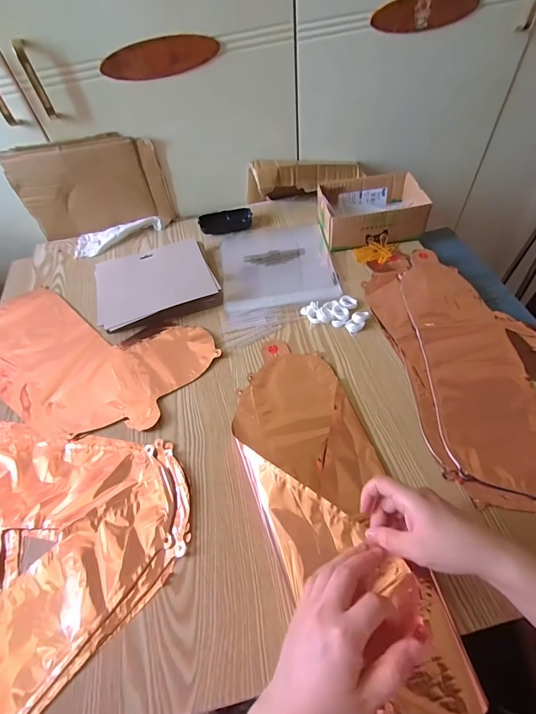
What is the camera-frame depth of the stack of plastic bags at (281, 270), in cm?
64.5
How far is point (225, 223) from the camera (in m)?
0.720
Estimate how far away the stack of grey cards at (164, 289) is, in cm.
62.7
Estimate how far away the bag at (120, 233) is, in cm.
74.2
